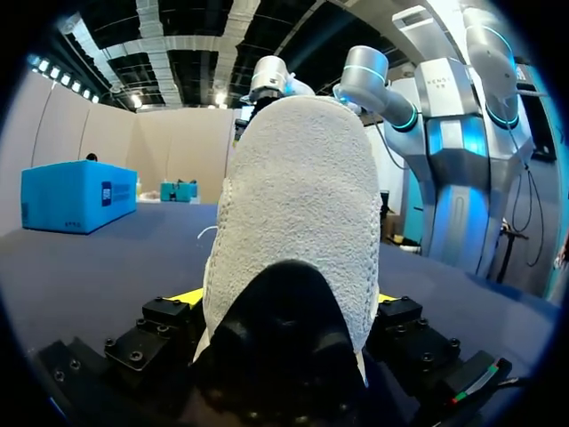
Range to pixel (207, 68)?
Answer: Estimated at 3231 millimetres.
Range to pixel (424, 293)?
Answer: Estimated at 164 millimetres.
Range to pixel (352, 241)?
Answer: Estimated at 66 millimetres.
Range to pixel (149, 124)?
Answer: Estimated at 1776 millimetres.
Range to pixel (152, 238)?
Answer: Estimated at 272 millimetres.
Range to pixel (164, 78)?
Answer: Estimated at 3046 millimetres.
